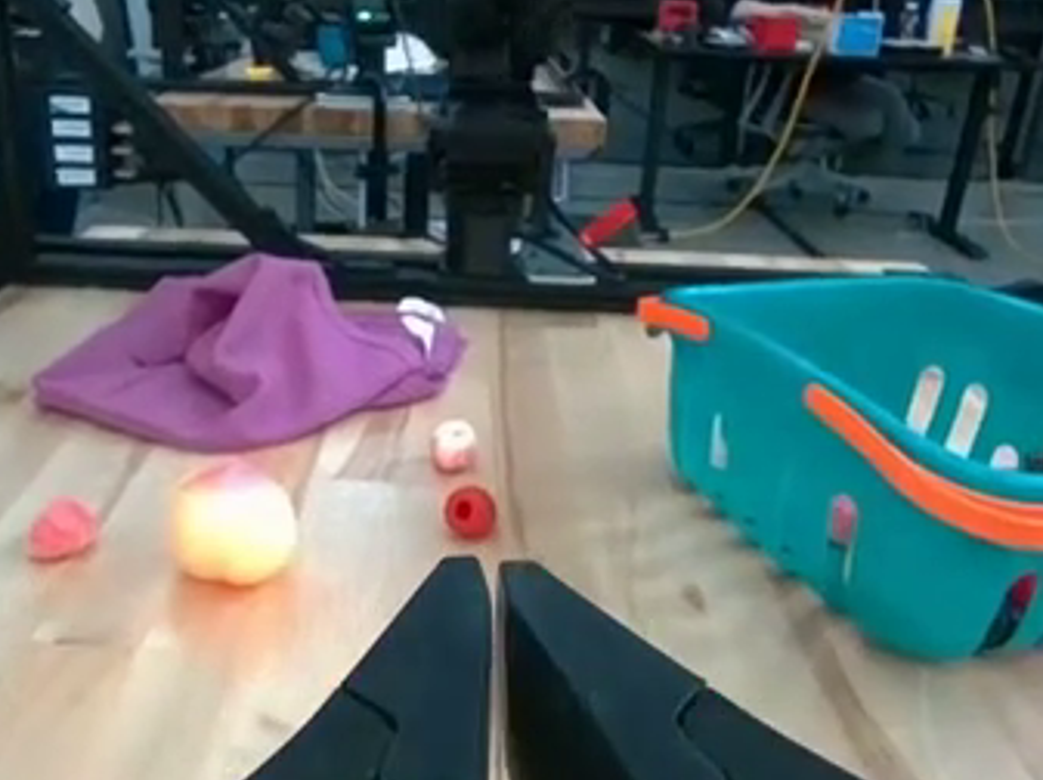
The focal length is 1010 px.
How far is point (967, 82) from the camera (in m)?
4.591
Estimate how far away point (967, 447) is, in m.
0.491
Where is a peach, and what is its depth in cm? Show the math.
Position in the image: (233, 524)
Opposite edges: (171, 521), (295, 521)
Size in pixels = 295 − 171 = 124 px
Physical size ≈ 4.9 cm
Depth = focal length × physical size ÷ size in pixels = 1010 × 4.9 ÷ 124 = 39.9 cm
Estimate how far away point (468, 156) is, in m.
0.713
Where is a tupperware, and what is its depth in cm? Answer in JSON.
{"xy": [948, 465], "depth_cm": 32.5}
